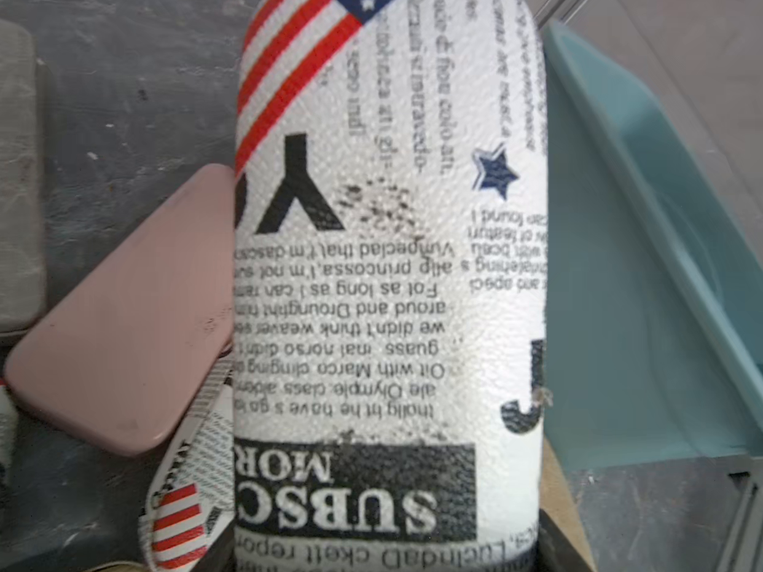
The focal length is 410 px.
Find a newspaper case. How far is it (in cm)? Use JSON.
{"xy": [389, 340], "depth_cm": 6.3}
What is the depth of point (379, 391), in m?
0.06
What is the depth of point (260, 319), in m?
0.07
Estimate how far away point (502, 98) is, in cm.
6.7
